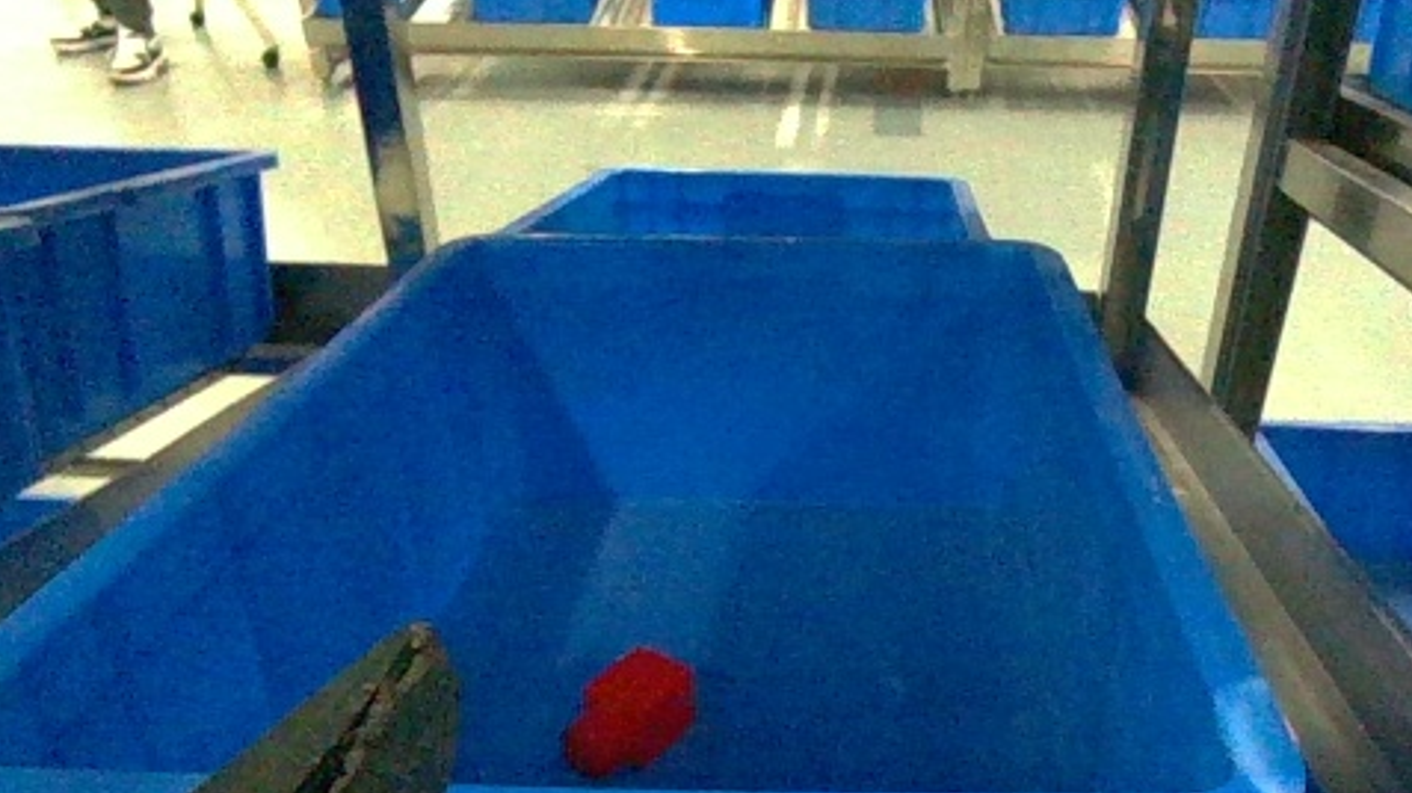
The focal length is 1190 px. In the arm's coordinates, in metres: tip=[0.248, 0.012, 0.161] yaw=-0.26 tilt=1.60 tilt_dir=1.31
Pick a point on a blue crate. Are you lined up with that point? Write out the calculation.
Blue crate: at (987, 764)
Going straight down, the gripper lands: below the picture
Error right in the picture ~ 0.056 m
Error up in the picture ~ 0.302 m
Picture right, in the arm's axes = (cos(yaw), sin(yaw)) = (cos(-0.26), sin(-0.26)) = (0.966, -0.257)
Picture up, in the arm's axes = (-sin(yaw), cos(yaw)) = (0.257, 0.966)
Move = error right * picture right + error up * picture up = 0.056 * (0.966, -0.257) + 0.302 * (0.257, 0.966) = (0.132, 0.277) m
Goal = tip + move = (0.248, 0.012) + (0.132, 0.277) = (0.380, 0.289) m
Length of the move = sqrt(0.132**2 + 0.277**2) = 0.307 m
Lined up (within 0.02 m)? 0.307 >= 0.02, so no
